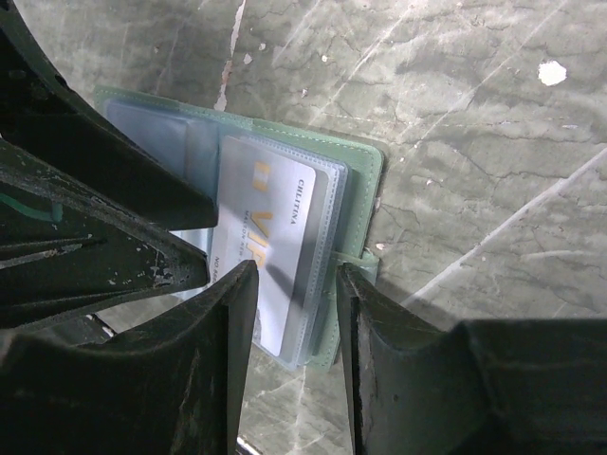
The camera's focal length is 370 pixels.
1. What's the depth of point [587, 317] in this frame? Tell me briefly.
4.8 inches, roughly.
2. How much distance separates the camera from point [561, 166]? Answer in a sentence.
It's 4.5 inches away.
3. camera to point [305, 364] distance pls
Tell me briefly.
Looks like 7.1 inches.
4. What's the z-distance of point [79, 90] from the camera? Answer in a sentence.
The depth is 8.3 inches.
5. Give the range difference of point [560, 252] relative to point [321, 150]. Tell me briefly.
Close to -1.1 inches.
